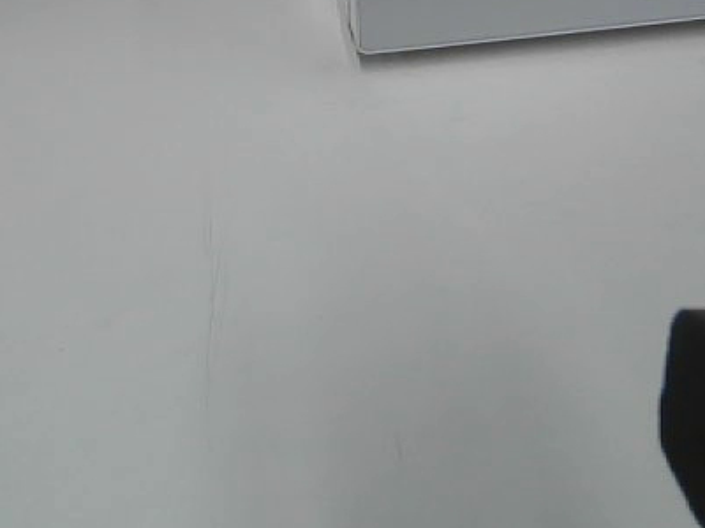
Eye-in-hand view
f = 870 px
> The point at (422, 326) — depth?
roughly 43.1 cm
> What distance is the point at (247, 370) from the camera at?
roughly 42.0 cm
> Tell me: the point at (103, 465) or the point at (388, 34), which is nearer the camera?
the point at (103, 465)
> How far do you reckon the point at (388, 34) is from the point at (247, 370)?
roughly 22.7 cm
